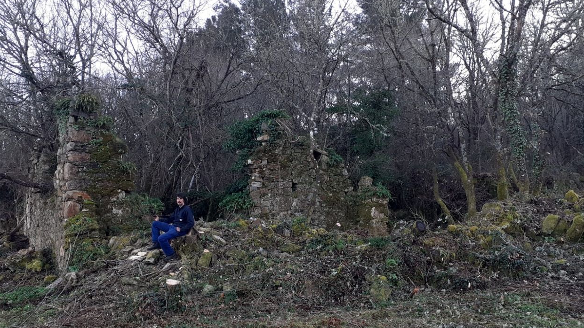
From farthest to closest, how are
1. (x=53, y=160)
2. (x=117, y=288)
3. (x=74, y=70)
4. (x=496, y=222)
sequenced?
(x=74, y=70)
(x=53, y=160)
(x=496, y=222)
(x=117, y=288)

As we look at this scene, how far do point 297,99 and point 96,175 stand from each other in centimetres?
819

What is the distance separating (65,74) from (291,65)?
273 inches

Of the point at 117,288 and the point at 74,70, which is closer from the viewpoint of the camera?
the point at 117,288

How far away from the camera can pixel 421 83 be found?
14.1m

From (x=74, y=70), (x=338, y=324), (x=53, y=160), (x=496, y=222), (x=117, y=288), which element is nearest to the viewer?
(x=338, y=324)

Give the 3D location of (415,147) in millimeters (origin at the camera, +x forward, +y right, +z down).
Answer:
(16737, 4561, -618)

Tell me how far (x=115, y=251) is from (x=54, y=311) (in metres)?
2.15

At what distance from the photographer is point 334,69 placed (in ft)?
44.0

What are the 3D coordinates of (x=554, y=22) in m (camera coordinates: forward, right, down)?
(11.15, 6.47, -3.48)

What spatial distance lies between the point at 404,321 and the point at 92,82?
1317cm

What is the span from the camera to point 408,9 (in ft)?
45.1

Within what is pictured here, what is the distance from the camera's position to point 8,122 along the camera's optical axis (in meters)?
12.1

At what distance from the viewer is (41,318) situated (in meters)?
5.76

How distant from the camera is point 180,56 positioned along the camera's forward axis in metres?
14.4

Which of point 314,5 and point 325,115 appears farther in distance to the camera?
point 325,115

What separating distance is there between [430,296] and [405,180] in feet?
32.7

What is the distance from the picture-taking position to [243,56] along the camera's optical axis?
51.2 feet

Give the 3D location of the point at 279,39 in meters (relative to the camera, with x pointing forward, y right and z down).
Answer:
(15.14, -0.43, -4.17)

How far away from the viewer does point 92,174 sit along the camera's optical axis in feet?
30.2

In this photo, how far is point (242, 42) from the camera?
54.5 ft

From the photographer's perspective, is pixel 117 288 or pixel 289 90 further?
pixel 289 90

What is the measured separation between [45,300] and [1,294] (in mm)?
1563
